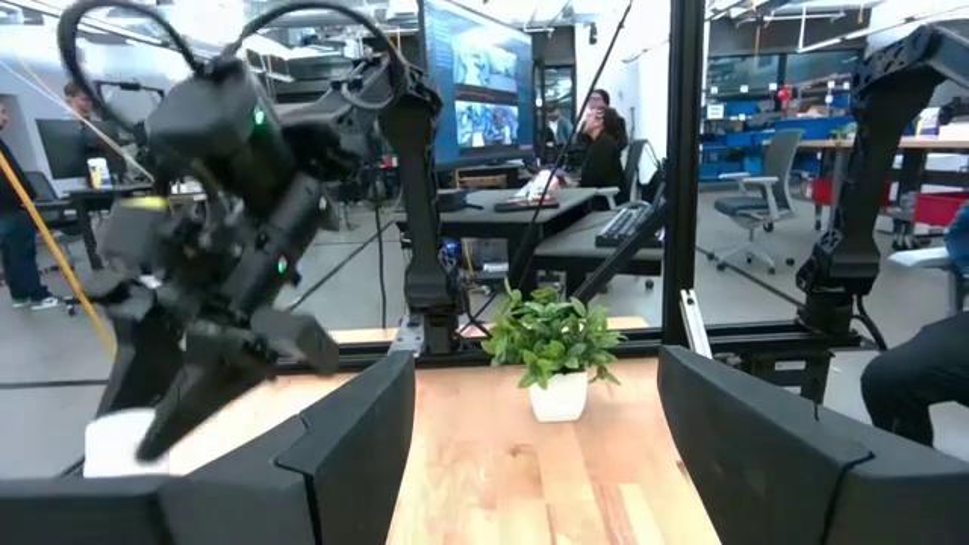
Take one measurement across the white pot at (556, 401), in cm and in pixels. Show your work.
True size: about 6.7 cm
Edge pixels: (530, 397), (586, 397)
Size in the image = 586 - 530 = 56 px
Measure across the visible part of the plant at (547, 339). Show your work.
True size: about 13.5 cm
Edge pixels: (492, 330), (607, 350)
Size in the image = sqrt((607 - 492)^2 + (350 - 330)^2) = 117 px
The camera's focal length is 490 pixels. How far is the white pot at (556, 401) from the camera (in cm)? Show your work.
Distance = focal length * true size / size in the image = 490 * 6.7 / 56 = 58.6 cm
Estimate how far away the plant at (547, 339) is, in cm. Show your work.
Distance = focal length * true size / size in the image = 490 * 13.5 / 117 = 56.5 cm
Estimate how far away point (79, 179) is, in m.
3.824
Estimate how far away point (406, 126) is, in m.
0.616
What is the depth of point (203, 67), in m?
0.306
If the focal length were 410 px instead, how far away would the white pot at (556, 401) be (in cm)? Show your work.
Distance = focal length * true size / size in the image = 410 * 6.7 / 56 = 49.1 cm
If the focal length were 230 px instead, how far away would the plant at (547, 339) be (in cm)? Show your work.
Distance = focal length * true size / size in the image = 230 * 13.5 / 117 = 26.5 cm
